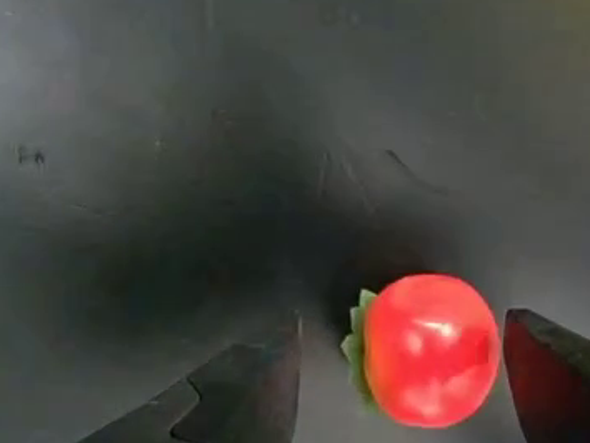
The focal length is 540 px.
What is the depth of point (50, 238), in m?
0.117
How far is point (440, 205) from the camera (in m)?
0.130
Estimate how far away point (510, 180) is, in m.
0.132
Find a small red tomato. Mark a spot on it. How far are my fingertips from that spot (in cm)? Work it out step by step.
Where the fingertips would meet: at (417, 337), depth ≈ 10.9 cm
Small red tomato: at (432, 348), depth ≈ 10.7 cm
Ahead = object depth - fingertip depth = 10.7 - 10.9 = -0.2 cm
Right of the fingertips ≈ 0.3 cm
Down from the fingertips ≈ 0.2 cm
Straight-line distance = √(ahead² + right² + down²) = √((-0.2)² + 0.3² + 0.2²) = 0.4 cm
